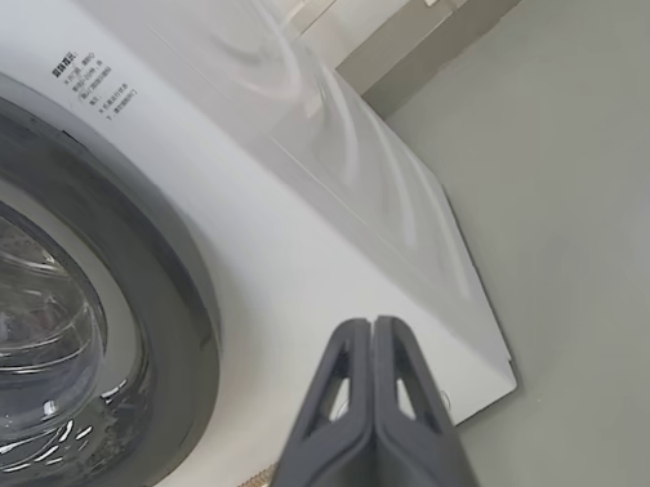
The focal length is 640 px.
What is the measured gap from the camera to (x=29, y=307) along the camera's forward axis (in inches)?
20.84

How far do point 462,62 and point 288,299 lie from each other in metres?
0.805

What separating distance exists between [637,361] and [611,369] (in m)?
0.024

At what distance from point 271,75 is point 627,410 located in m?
0.411

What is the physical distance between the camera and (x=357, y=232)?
0.495 m

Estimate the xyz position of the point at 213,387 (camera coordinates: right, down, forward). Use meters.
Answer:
(-0.087, 0.113, 0.506)

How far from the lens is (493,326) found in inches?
24.20

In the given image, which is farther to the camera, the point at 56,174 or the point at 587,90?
the point at 587,90

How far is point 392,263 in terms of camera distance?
20.20 inches

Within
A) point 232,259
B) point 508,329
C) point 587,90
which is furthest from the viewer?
point 587,90

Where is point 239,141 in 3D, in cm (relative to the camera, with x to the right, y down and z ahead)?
(-5.7, -6.9, 42.8)

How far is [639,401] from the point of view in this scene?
511 mm

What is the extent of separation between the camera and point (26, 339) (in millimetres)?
555

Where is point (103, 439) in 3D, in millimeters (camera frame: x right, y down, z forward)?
(-189, 169, 555)

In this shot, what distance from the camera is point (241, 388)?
563 millimetres

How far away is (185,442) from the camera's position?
0.546m

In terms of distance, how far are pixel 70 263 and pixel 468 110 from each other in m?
0.745

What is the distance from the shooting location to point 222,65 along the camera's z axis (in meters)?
0.480

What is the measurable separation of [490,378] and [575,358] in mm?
84

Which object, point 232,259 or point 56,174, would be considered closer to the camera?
point 56,174

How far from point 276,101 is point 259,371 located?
23.1cm

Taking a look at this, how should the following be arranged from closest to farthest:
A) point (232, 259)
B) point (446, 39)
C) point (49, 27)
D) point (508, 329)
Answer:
point (49, 27), point (232, 259), point (508, 329), point (446, 39)

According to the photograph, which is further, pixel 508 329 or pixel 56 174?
pixel 508 329
